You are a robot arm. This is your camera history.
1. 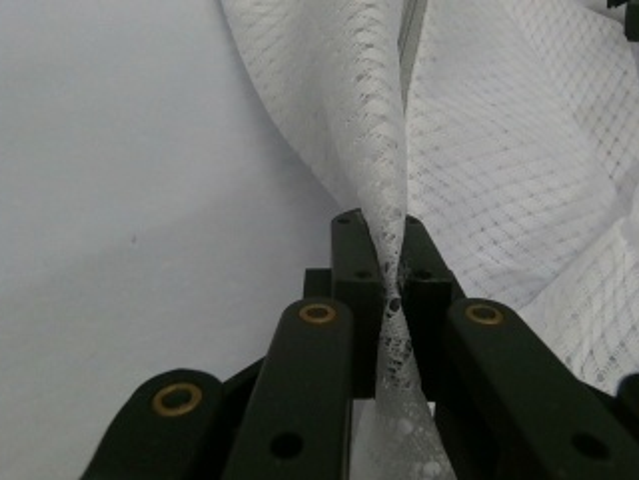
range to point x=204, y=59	157 mm
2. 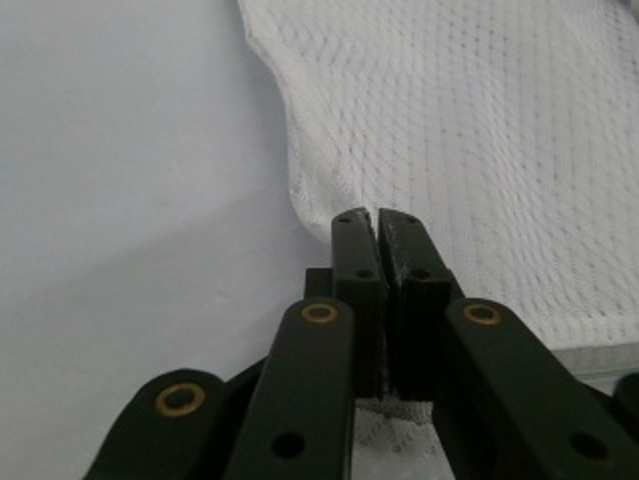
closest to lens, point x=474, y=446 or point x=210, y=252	point x=474, y=446
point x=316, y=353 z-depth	65 mm
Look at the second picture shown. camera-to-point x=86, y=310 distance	107 mm
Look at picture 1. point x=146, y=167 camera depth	138 mm
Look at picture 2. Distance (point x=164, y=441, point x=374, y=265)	48 mm
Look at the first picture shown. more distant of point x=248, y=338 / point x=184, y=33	point x=184, y=33
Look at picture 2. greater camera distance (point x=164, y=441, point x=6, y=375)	point x=6, y=375
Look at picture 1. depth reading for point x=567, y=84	221 mm
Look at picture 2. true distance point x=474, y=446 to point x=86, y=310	92 mm
